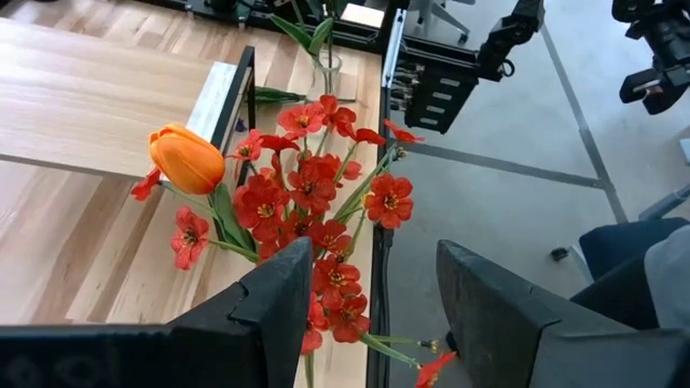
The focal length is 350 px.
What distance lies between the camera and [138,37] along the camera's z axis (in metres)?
0.666

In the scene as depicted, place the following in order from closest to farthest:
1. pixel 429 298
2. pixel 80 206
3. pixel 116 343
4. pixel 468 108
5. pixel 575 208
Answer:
pixel 116 343 < pixel 80 206 < pixel 429 298 < pixel 575 208 < pixel 468 108

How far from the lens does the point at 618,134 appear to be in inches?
85.36

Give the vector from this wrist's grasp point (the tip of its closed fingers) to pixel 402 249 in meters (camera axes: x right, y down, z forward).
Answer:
(0.221, 0.203, 1.355)

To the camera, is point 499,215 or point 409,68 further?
point 499,215

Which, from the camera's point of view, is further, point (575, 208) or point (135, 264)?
point (575, 208)

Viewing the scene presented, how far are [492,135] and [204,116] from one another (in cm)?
183.3

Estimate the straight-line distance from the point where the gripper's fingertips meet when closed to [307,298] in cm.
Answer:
2.6

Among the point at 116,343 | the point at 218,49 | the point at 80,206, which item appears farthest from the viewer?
the point at 218,49

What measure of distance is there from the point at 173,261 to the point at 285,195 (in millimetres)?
314

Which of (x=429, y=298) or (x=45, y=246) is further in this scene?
(x=429, y=298)

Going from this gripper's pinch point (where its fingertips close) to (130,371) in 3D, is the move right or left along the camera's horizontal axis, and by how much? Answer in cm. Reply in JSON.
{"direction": "left", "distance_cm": 3.2}

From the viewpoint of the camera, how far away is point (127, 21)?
2.246ft

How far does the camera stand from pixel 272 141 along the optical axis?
9.16 inches

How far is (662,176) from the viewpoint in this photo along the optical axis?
6.674 feet

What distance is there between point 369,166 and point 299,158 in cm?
36.0

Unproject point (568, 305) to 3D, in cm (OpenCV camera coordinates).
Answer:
(4.2, 2.1, 6.6)

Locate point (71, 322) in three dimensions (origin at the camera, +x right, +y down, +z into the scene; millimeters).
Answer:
(-316, 145, 395)

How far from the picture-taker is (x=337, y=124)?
0.245 metres

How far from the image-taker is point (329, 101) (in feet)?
0.822

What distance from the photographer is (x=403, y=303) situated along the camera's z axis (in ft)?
4.424

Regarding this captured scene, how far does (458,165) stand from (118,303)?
1.616 m

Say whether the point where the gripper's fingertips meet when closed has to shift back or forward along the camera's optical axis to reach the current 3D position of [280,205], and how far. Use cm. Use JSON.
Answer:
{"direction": "forward", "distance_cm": 11.1}

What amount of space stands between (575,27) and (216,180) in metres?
3.516

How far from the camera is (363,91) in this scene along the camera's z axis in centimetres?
70.9

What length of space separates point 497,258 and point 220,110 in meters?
1.429

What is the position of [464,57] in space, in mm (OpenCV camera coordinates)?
(268, -319, 799)
